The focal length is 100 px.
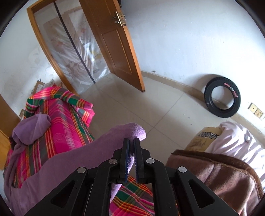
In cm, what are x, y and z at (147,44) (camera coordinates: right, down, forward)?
(18.6, -84.2, 102.8)

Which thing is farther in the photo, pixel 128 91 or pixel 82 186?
pixel 128 91

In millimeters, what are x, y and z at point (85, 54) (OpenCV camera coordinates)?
(-819, -1063, 1463)

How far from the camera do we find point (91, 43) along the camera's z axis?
1417 mm

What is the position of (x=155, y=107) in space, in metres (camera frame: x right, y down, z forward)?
(0.255, -0.076, 1.100)

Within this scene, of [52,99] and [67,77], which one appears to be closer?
[52,99]

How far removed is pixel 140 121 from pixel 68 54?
158.5 cm

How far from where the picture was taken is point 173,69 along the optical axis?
103.3cm

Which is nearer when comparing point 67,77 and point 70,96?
point 70,96

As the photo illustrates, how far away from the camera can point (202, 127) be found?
793 mm

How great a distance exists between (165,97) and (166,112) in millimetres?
215

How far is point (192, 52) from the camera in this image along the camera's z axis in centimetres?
69.4

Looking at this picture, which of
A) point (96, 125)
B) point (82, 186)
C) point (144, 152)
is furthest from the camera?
point (96, 125)

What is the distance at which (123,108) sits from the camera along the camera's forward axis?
1.225 metres

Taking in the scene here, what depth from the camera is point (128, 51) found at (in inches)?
35.92

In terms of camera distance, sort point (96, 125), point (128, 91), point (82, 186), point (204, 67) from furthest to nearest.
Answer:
point (128, 91) > point (96, 125) > point (204, 67) > point (82, 186)

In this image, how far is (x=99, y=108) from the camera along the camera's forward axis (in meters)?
1.349

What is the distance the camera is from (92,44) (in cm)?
143.7

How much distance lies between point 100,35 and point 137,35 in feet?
1.989

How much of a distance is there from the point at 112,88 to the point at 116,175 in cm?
159.7

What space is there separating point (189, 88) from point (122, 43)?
884mm

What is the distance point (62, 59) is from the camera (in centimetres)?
121.4

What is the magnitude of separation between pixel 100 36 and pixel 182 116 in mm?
1596
